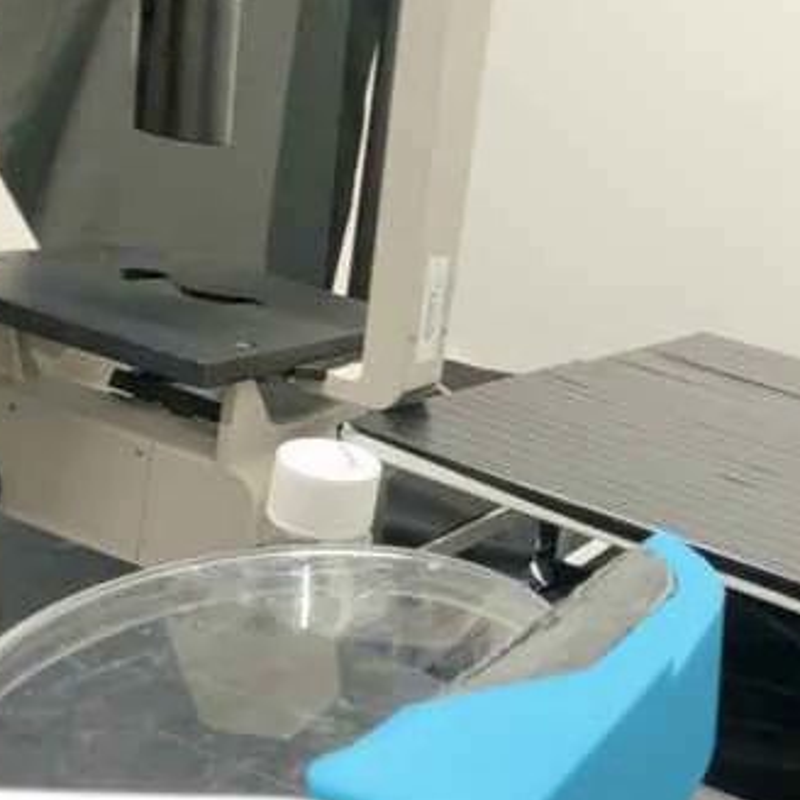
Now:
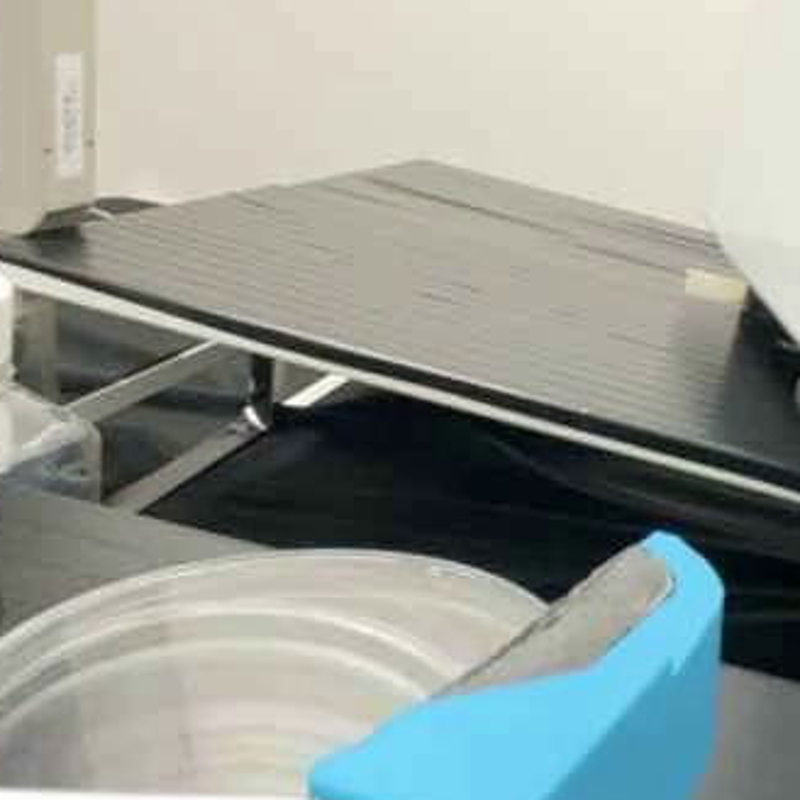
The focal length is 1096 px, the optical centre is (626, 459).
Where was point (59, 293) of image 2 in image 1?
[403, 464]
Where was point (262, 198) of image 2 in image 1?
[572, 374]
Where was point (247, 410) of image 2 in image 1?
[532, 565]
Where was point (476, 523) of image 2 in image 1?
[749, 702]
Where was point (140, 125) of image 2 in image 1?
[454, 295]
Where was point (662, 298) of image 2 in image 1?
out of view
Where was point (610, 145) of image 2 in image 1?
out of view
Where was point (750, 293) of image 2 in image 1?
out of view
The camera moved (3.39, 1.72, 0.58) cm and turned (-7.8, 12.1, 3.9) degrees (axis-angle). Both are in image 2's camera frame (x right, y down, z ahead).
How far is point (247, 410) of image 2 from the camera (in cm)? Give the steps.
Same point in image 1: (532, 565)
Lens distortion: small
With the camera's turn undone = (532, 565) rotated by (7.8, -12.1, -3.9) degrees = (294, 431)
Disparity in x = 294 − 247 = 47 px
Pixels from centre = 294 − 626 = -332 px
Depth = (focal length × move right − pixels from centre × move ahead) ÷ disparity = (1096 × 3.39 − (-332) × 0.58) ÷ 47 = (3715.44 − (-192.56)) ÷ 47 = 3908 ÷ 47 = 83.1 cm
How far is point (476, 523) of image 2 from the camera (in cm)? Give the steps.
Same point in image 1: (749, 702)
Lens distortion: small
With the camera's turn undone = (749, 702) rotated by (7.8, -12.1, -3.9) degrees = (527, 547)
Disparity in x = 527 − 476 = 51 px
Pixels from centre = 527 − 626 = -99 px
Depth = (focal length × move right − pixels from centre × move ahead) ÷ disparity = (1096 × 3.39 − (-99) × 0.58) ÷ 51 = (3715.44 − (-57.42)) ÷ 51 = 3772.86 ÷ 51 = 74.0 cm
